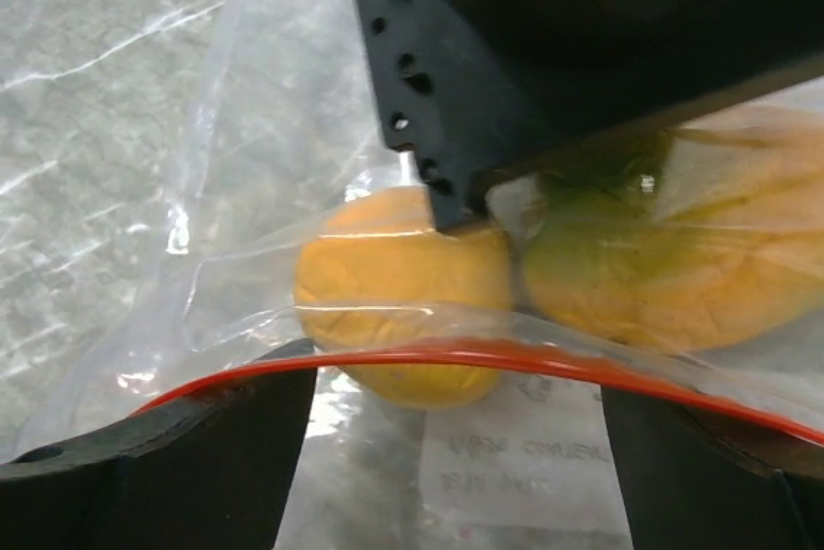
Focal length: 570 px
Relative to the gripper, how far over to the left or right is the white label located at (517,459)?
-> Right by 18 mm.
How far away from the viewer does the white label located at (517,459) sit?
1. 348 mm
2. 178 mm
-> 2
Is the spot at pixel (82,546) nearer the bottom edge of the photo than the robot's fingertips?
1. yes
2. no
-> 1
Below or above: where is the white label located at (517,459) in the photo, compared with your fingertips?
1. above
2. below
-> 2
